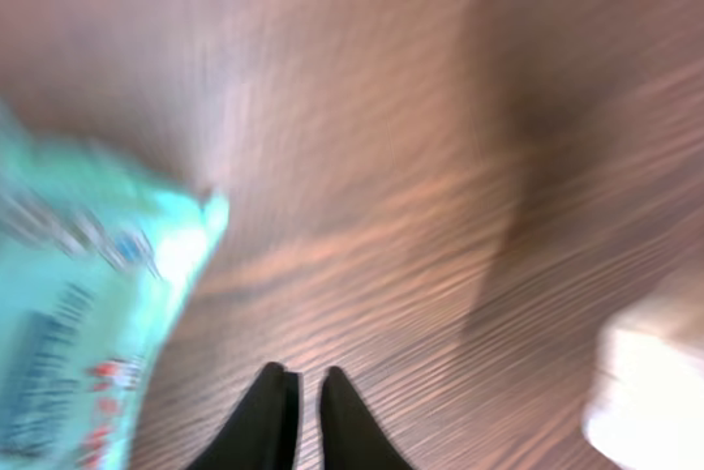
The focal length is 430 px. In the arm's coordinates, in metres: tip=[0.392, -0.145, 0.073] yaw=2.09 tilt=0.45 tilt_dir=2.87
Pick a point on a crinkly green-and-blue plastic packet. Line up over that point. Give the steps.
Crinkly green-and-blue plastic packet: pixel (89, 239)
Where the gripper would land: (235, 290)
Error right in the image ≈ -0.050 m
Error up in the image ≈ 0.026 m
Image right, in the arm's axes = (cos(yaw), sin(yaw)) = (cos(2.09), sin(2.09)) = (-0.496, 0.868)
Image up, in the arm's axes = (-sin(yaw), cos(yaw)) = (-0.868, -0.496)
Move = error right × image right + error up × image up = -0.050 × (-0.496, 0.868) + 0.026 × (-0.868, -0.496) = (0.002, -0.056) m
New position = tip + move = (0.392, -0.145) + (0.002, -0.056) = (0.394, -0.201) m
Distance to move = √(0.002² + (-0.056)²) = 0.056 m
Lined up already (within 0.02 m)? 0.056 ≥ 0.02, so no
